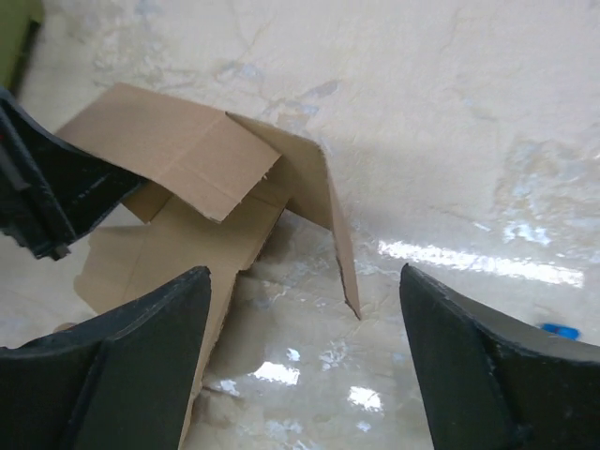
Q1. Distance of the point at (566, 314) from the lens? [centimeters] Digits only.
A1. 24.1

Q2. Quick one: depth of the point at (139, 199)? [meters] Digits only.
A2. 0.300

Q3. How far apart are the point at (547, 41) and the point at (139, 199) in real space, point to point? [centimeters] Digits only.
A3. 34.3

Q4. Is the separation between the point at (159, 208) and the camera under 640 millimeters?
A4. Yes.

